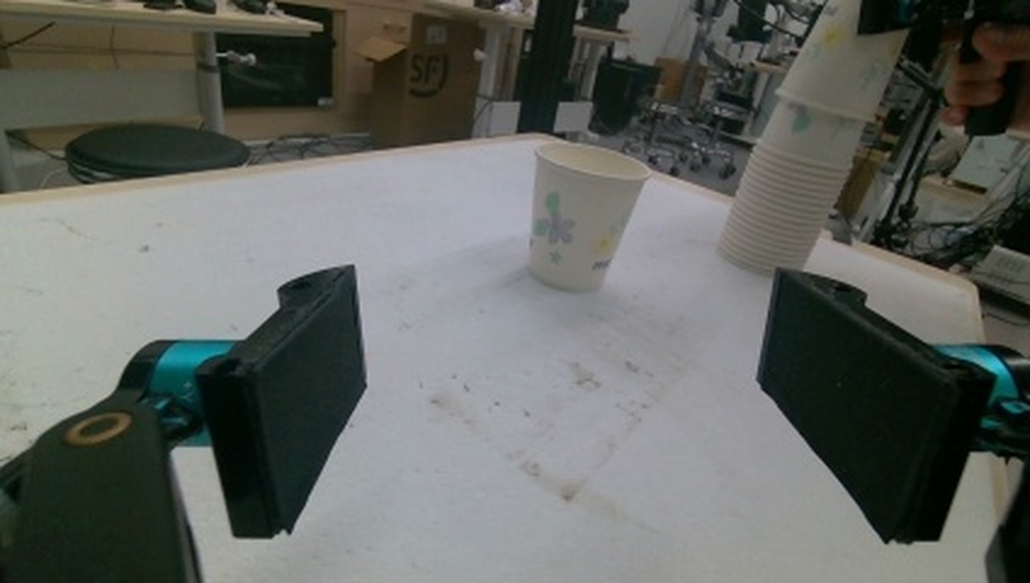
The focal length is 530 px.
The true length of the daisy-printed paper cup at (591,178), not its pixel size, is 4 inches.
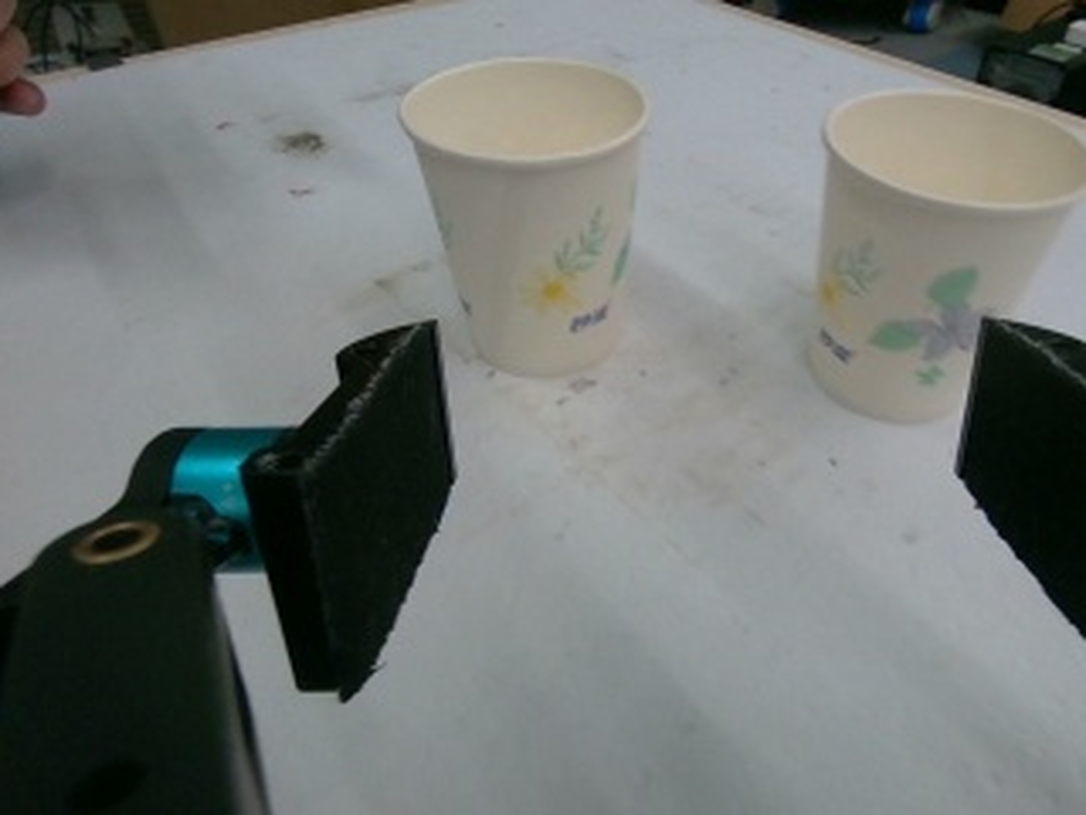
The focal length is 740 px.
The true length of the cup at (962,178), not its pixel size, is 4 inches.
